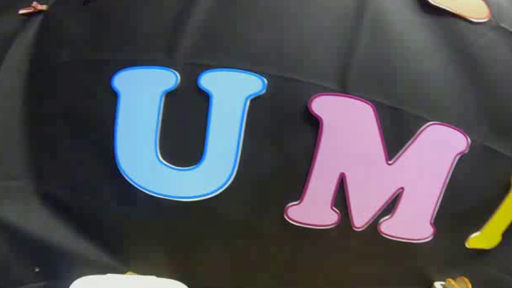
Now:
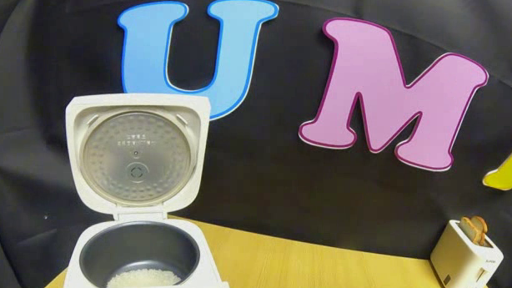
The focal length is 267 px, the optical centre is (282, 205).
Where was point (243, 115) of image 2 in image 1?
[230, 195]
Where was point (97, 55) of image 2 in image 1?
[91, 114]
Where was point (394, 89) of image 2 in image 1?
[377, 167]
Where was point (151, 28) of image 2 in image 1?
[143, 96]
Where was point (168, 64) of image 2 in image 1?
[160, 138]
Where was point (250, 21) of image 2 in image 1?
[239, 97]
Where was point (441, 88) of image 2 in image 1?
[423, 162]
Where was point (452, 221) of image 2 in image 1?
[436, 283]
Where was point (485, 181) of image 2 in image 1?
[468, 244]
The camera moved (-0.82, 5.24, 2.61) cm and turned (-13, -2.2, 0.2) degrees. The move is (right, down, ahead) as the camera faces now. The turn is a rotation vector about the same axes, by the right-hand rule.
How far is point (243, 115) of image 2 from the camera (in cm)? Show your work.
Match in image 1: (230, 195)
Lens distortion: too large to triangulate
Depth: about 49.7 cm
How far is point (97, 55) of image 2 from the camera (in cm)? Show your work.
Match in image 1: (91, 114)
Lens distortion: too large to triangulate
Depth: about 39.0 cm
